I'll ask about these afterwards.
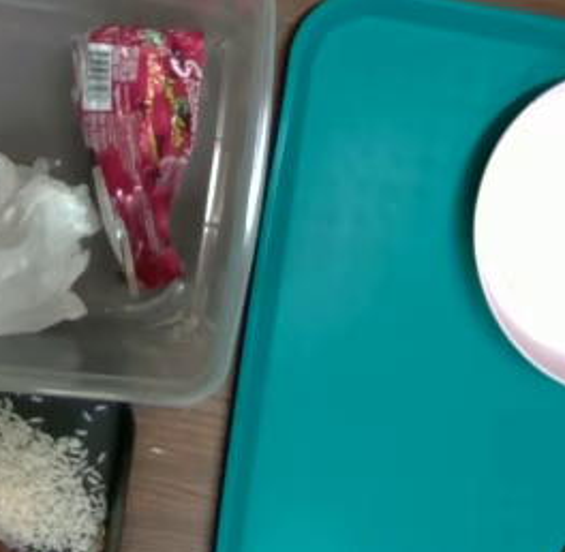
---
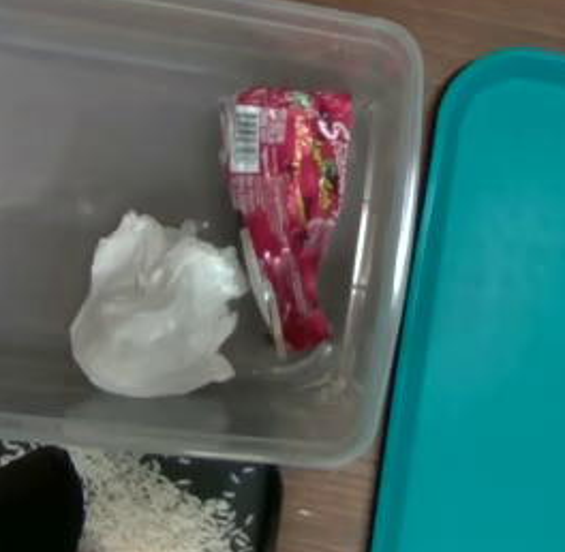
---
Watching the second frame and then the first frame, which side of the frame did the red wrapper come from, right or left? right
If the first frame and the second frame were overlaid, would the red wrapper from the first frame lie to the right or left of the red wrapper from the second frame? left
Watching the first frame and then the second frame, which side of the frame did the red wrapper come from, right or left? left
